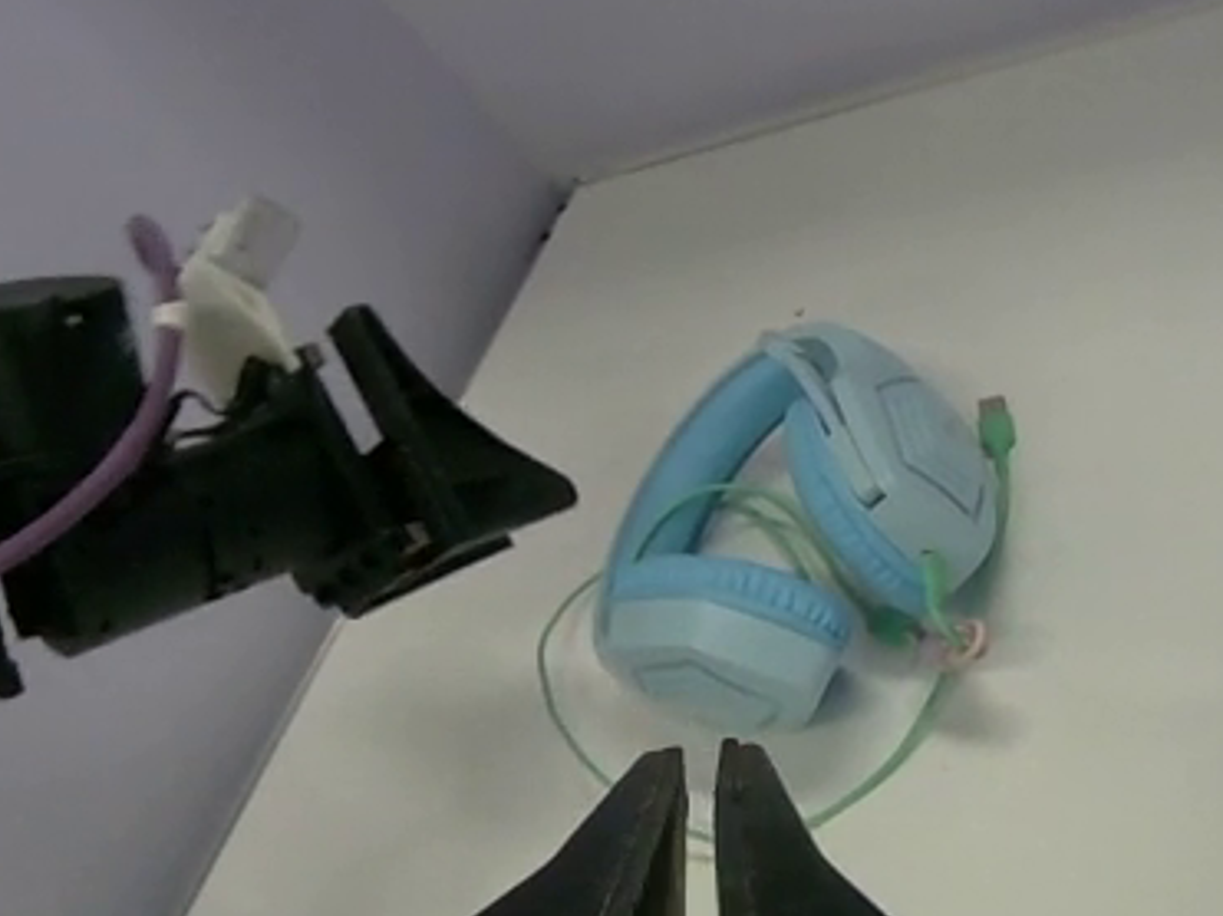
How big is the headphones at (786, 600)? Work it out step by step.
True span ≈ 16.2 cm
Opposite edges: (710, 724), (921, 381)
Span in the image = √((921 - 710)² + (724 - 381)²) = 403 px
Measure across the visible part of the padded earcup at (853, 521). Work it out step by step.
True span ≈ 9.2 cm
Opposite edges: (784, 433), (925, 612)
Span in the image = √((925 - 784)² + (612 - 433)²) = 228 px
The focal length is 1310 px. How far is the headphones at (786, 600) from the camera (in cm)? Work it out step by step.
Distance = focal length · true span / span in the image = 1310 · 16.2 / 403 = 52.7 cm
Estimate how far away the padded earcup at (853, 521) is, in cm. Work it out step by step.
Distance = focal length · true span / span in the image = 1310 · 9.2 / 228 = 52.9 cm
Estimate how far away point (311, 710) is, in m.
0.817
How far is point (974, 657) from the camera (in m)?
0.520
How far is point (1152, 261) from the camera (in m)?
0.580
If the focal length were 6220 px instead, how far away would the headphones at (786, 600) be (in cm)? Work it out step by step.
Distance = focal length · true span / span in the image = 6220 · 16.2 / 403 = 250.0 cm
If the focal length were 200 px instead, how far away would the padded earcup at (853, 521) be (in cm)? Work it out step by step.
Distance = focal length · true span / span in the image = 200 · 9.2 / 228 = 8.1 cm
